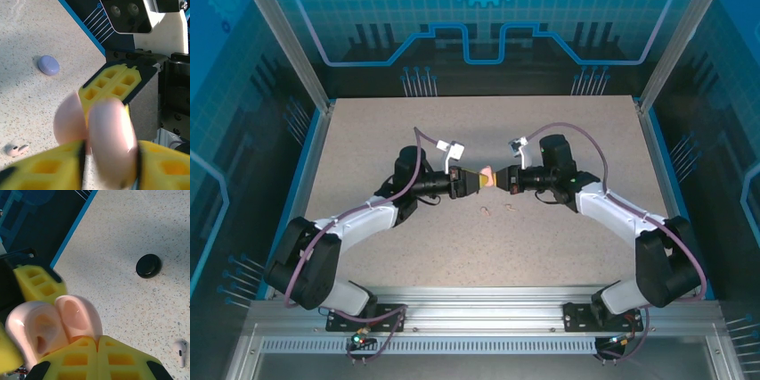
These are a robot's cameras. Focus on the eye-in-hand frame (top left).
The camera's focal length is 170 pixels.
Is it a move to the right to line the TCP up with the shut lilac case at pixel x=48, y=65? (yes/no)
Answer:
no
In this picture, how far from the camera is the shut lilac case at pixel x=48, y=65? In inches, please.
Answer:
14.9 inches
